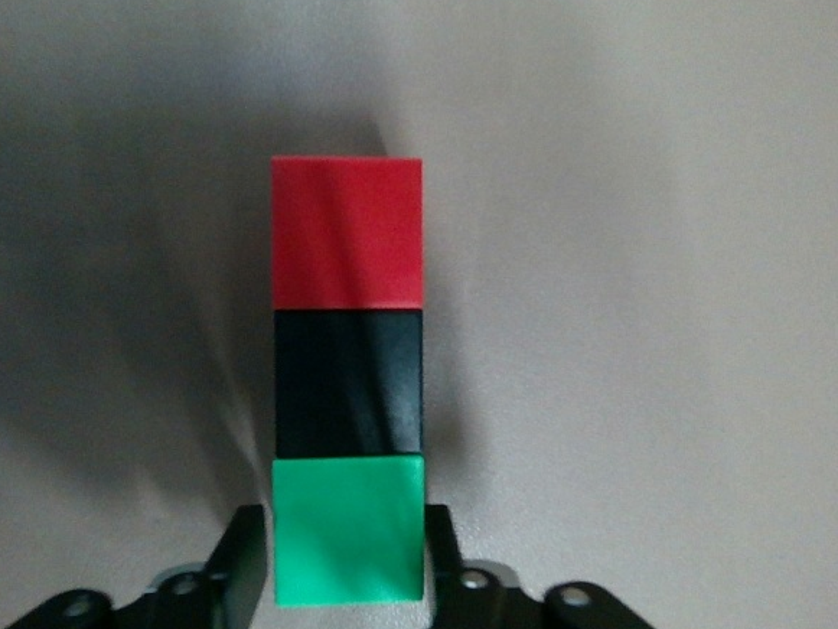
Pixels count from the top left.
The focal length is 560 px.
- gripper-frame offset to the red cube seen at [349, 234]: right: 0.4 cm, up: 8.5 cm, back: 2.9 cm
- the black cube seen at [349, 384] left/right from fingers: right: 0.4 cm
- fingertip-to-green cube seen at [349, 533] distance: 3.8 cm
